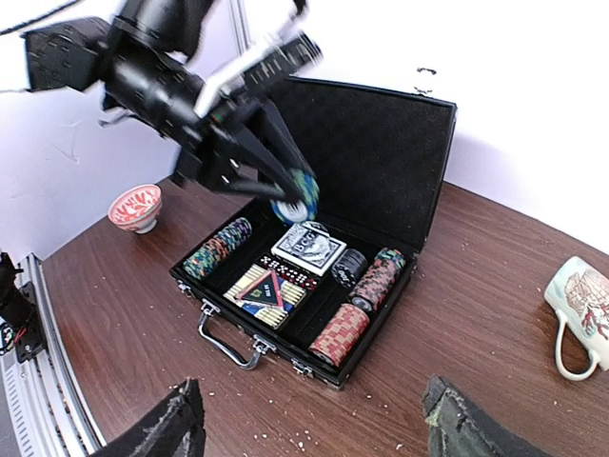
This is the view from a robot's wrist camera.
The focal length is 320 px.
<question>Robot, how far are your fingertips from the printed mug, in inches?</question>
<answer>15.1</answer>
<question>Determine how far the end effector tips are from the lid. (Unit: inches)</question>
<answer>14.9</answer>
